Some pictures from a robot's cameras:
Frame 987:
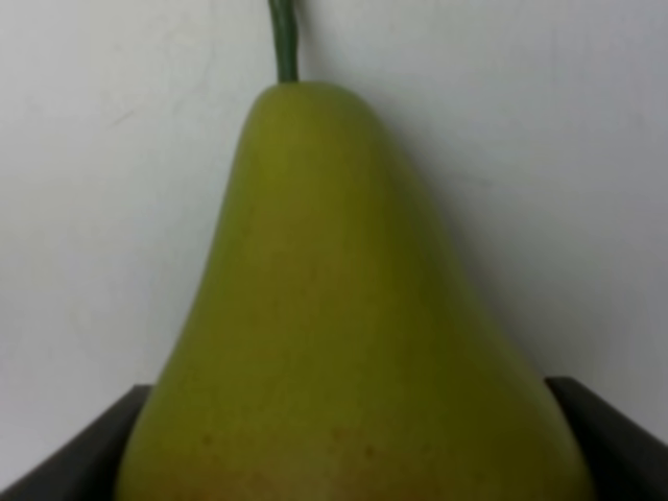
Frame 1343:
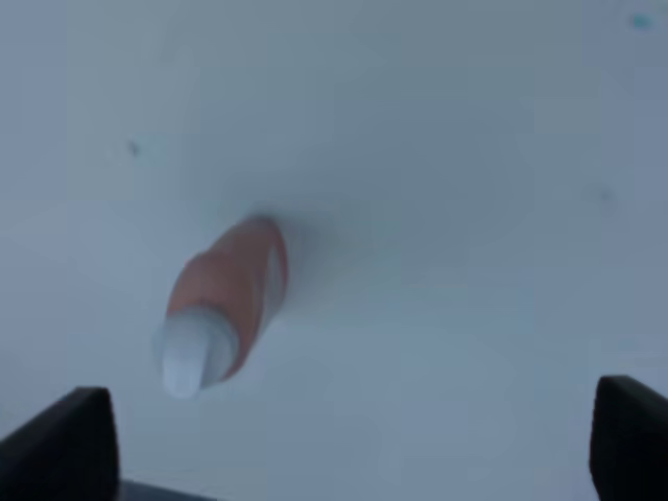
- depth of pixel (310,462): 33.9 centimetres.
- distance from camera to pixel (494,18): 29.7 centimetres.
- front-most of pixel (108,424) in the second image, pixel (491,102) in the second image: Pixel (108,424) in the second image.
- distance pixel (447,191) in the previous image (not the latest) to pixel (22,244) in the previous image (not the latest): 8.3 centimetres.
